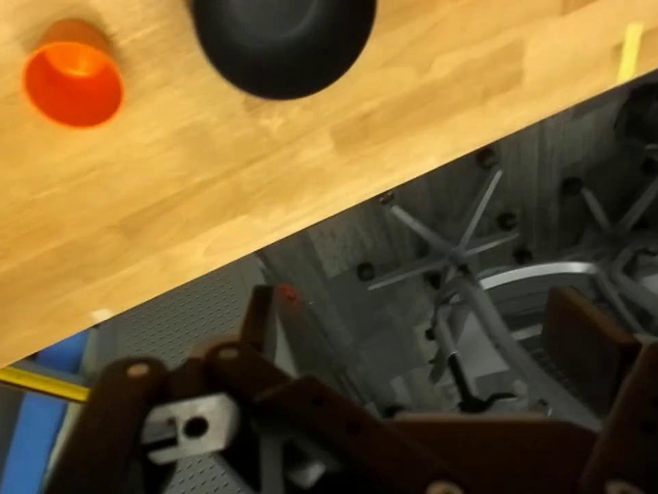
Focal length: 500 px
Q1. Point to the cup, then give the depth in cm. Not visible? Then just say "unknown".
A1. (74,76), 47.5 cm

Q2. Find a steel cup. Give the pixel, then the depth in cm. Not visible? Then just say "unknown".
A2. unknown

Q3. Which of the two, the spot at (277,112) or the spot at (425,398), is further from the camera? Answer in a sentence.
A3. Of the spot at (277,112) and the spot at (425,398), the more remote from the camera is the spot at (425,398).

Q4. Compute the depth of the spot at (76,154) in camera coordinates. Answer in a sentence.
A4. Relative to the camera, the spot at (76,154) sits at a depth of 54.1 cm.

